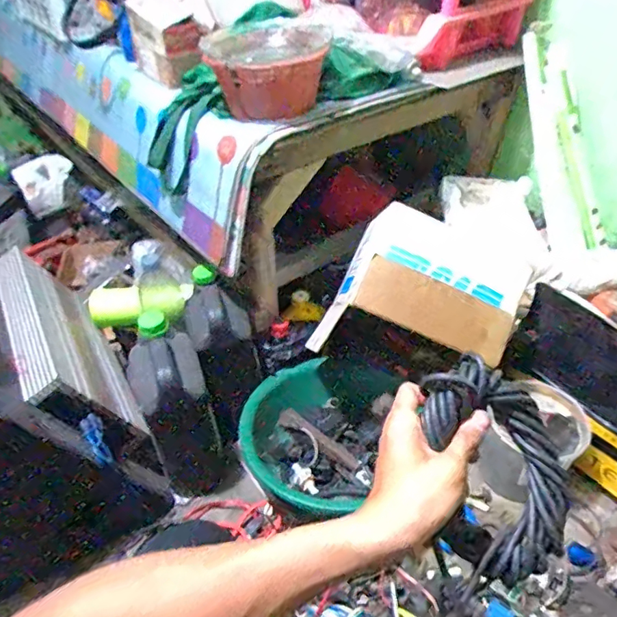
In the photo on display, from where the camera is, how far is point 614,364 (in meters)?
0.873

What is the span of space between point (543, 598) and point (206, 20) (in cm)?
116.9

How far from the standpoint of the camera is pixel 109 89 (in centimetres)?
107.4

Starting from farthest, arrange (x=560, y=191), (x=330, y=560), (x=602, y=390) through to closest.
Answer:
(x=560, y=191) → (x=602, y=390) → (x=330, y=560)

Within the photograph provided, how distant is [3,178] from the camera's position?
1.321 metres

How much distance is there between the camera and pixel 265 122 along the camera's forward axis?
76.5cm

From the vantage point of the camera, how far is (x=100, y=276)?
1.439 metres

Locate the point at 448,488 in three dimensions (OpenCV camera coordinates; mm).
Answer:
(99, 128, 345)

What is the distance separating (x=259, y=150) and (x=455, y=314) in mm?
407

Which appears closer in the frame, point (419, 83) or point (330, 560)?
point (330, 560)

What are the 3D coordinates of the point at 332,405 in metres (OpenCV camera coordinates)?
(0.049, 0.197, 0.984)

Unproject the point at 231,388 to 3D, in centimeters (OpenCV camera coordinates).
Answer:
(-14.8, 15.3, 93.5)

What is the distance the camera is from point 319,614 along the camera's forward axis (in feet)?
2.199

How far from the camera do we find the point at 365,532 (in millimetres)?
343

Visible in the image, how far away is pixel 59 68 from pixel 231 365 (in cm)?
85.5

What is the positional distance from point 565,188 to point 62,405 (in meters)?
1.028

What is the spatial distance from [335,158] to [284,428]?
517 millimetres

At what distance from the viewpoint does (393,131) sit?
36.64 inches

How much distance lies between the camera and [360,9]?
103.1cm

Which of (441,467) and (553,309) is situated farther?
(553,309)

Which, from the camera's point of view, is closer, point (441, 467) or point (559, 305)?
point (441, 467)

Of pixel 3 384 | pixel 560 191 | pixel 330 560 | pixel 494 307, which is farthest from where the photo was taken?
pixel 560 191

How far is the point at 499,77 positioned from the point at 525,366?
1.910 ft
